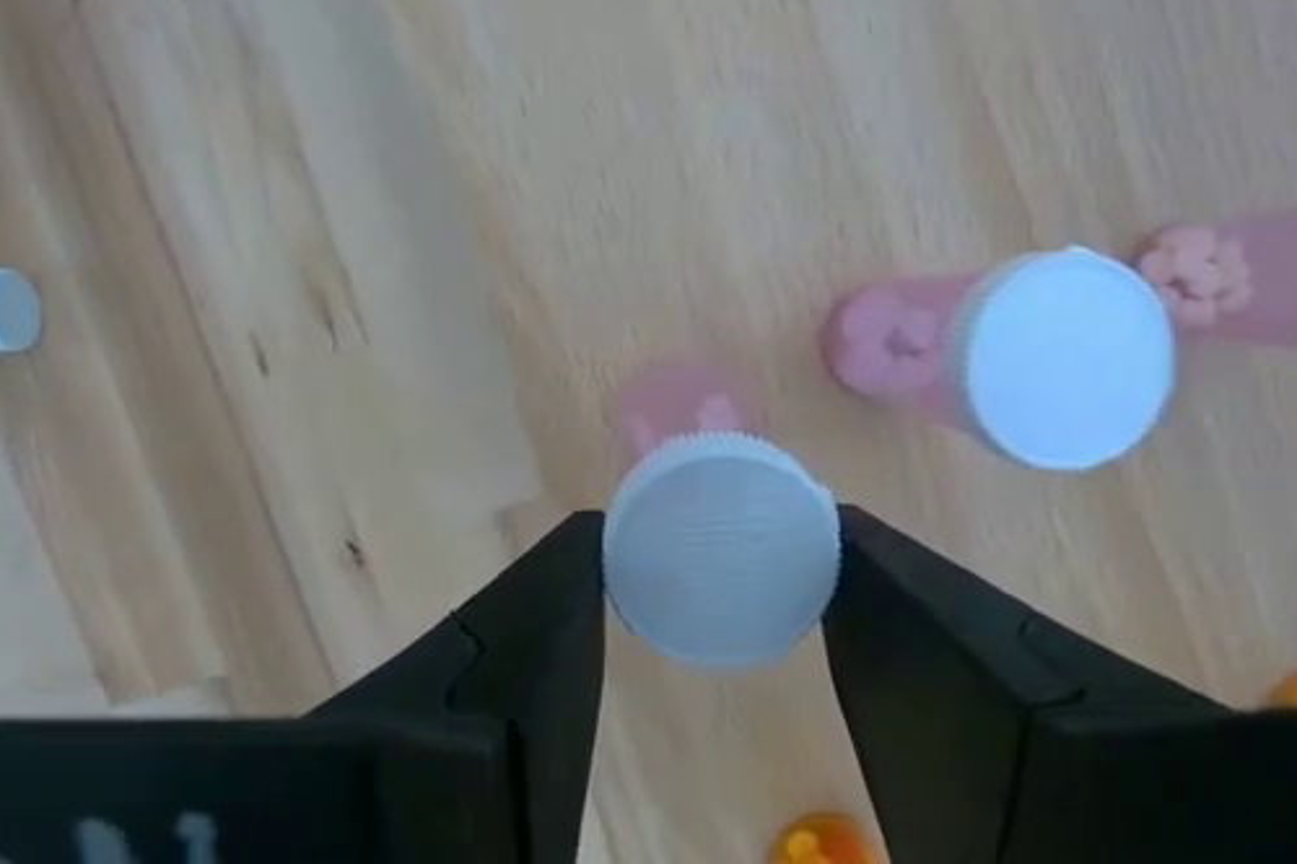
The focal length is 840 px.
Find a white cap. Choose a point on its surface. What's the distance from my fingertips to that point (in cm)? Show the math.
Where the fingertips would meet: at (715, 545), depth ~ 10.9 cm
White cap: at (722, 522), depth ~ 9.3 cm
Forward = object depth - fingertip depth = 9.3 - 10.9 = -1.6 cm
Right of the fingertips ~ -0.1 cm
Down from the fingertips ~ -0.5 cm
Total distance = sqrt(forward**2 + right**2 + down**2) = sqrt((-1.6)**2 + (-0.1)**2 + (-0.5)**2) = 1.7 cm
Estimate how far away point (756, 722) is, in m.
0.17
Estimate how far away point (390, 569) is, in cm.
30.6
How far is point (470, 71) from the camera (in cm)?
14.8
